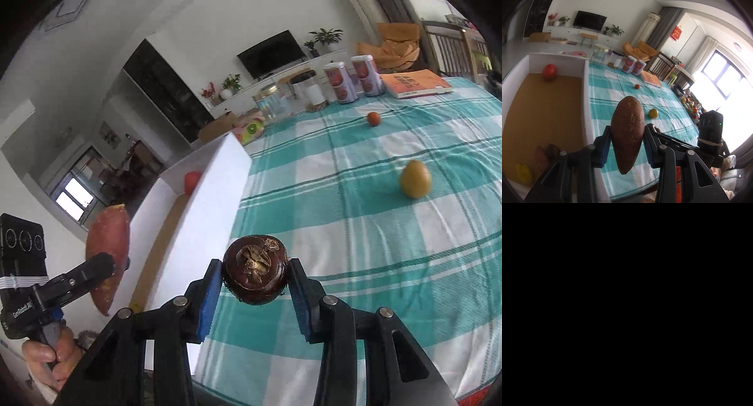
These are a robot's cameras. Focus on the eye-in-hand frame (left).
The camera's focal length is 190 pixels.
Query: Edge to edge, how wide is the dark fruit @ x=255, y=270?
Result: Just about 4 cm.
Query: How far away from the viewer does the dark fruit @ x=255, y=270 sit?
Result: About 10 cm from the camera.
